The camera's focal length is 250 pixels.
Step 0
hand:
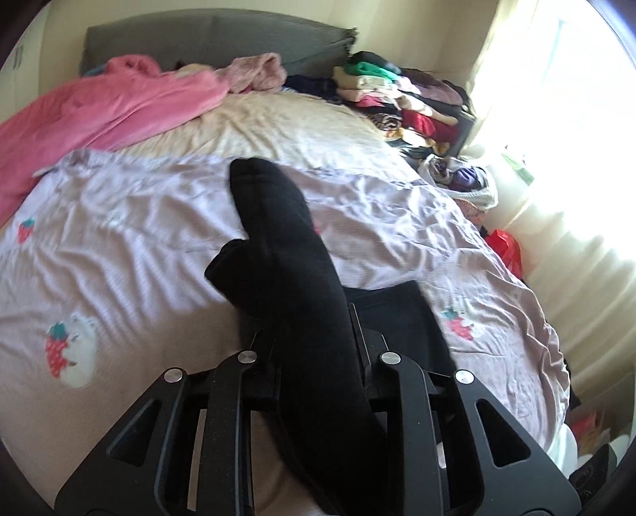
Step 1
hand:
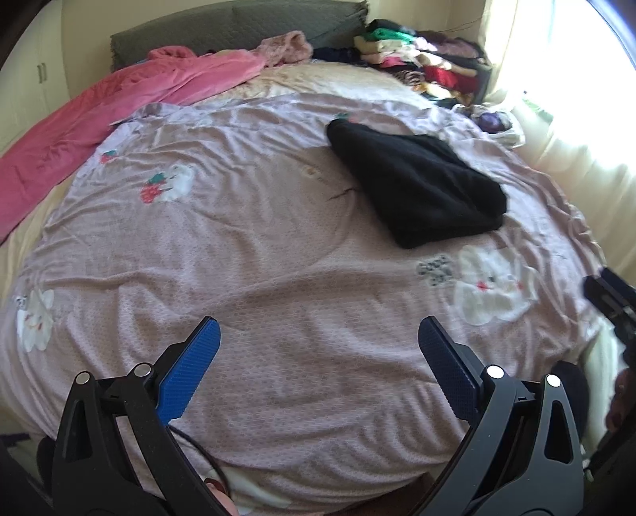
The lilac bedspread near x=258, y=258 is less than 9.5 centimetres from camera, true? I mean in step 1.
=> nope
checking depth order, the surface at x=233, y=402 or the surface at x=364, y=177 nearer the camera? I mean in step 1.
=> the surface at x=233, y=402
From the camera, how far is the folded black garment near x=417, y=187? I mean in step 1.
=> 23.5 centimetres
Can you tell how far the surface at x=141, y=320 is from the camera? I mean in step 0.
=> 21.5 centimetres
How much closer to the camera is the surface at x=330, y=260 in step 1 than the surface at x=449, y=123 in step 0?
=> 119.4 centimetres
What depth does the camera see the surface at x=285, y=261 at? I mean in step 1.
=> 23.2 centimetres
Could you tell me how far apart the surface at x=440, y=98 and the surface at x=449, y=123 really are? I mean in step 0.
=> 19.9 centimetres
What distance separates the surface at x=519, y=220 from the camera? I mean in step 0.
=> 119.1 centimetres
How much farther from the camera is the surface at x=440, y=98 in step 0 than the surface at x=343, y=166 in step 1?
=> 99.4 centimetres
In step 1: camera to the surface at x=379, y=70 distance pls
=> 132.3 centimetres
